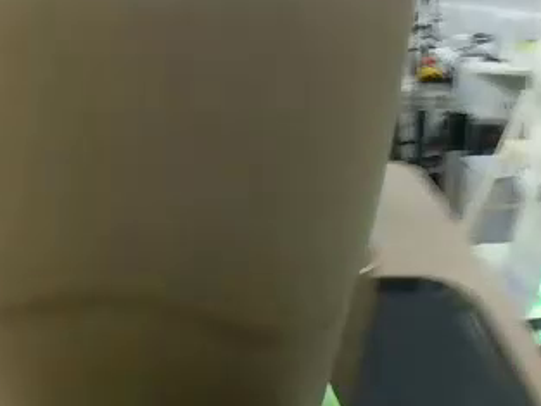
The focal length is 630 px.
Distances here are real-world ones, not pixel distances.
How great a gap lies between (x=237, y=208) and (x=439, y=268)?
68.0cm

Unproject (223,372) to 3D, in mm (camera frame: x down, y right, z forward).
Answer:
(22, -6, 81)

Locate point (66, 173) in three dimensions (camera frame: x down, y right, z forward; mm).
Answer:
(-3, -22, 65)

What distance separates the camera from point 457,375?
529mm

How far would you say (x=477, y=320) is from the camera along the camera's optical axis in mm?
605

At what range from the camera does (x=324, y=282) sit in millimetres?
82

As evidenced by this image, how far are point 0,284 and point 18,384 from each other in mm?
17

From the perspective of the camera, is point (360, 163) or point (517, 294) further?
point (517, 294)

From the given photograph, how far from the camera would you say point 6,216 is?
0.224 feet

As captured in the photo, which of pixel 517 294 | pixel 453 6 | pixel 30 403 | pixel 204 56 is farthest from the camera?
pixel 453 6

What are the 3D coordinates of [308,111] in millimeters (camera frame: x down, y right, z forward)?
(-10, 4, 68)

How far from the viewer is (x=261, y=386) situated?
0.280 ft

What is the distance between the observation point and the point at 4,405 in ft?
0.279

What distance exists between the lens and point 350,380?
16.52 inches

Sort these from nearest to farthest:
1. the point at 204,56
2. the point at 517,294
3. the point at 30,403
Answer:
the point at 204,56 → the point at 30,403 → the point at 517,294

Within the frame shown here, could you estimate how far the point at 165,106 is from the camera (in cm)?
6.3

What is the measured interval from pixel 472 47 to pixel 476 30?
2.71 inches

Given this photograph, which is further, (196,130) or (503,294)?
(503,294)

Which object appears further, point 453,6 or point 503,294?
point 453,6

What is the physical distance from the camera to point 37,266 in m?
0.071

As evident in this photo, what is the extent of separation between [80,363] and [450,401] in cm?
47.5
